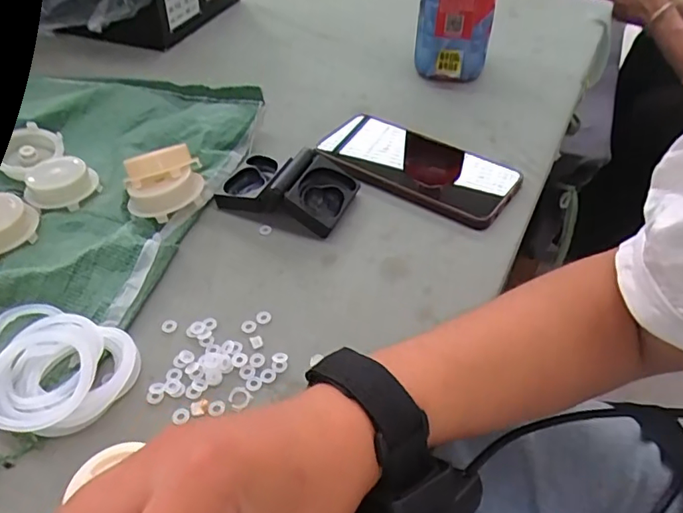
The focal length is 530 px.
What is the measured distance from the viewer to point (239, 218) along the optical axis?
40.6 centimetres

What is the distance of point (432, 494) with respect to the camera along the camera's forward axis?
0.216 meters

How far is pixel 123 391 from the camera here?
0.960 feet

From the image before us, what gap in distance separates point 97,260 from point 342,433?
228mm

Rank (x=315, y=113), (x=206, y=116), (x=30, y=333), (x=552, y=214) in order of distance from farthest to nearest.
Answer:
(x=552, y=214) > (x=315, y=113) > (x=206, y=116) > (x=30, y=333)

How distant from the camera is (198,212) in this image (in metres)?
0.406

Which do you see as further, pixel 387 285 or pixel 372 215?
pixel 372 215

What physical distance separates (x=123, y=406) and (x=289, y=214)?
0.172m

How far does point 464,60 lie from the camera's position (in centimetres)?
54.4

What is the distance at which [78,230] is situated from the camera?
1.280 ft

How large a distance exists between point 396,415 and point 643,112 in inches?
31.14

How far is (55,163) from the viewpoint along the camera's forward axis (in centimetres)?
41.3

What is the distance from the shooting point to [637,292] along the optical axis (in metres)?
0.263

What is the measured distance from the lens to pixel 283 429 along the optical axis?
18.6 centimetres

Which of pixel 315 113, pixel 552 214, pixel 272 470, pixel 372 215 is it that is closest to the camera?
pixel 272 470

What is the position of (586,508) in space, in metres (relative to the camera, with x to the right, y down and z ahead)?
(0.154, 0.158, 0.330)

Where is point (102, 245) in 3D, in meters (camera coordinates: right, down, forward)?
(-0.158, -0.007, 0.347)

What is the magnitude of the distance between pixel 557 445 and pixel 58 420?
11.88 inches

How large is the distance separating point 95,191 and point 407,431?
0.327 m

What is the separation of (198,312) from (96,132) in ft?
0.794

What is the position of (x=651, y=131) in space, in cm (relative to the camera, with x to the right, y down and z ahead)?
(48.2, -19.5, 81.7)

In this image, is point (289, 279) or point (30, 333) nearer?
point (30, 333)

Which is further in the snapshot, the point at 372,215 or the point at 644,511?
the point at 372,215
